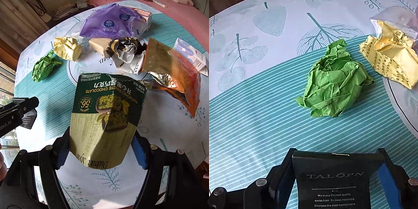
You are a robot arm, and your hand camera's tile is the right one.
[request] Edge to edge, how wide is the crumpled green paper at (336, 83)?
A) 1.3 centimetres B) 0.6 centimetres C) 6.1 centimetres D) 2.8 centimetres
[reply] C
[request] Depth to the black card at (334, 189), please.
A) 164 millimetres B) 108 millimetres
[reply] B
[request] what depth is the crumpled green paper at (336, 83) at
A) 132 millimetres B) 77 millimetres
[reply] A
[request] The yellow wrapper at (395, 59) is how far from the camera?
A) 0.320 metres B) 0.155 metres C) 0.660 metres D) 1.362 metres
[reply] B
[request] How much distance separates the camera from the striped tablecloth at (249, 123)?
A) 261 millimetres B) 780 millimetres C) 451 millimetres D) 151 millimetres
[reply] D
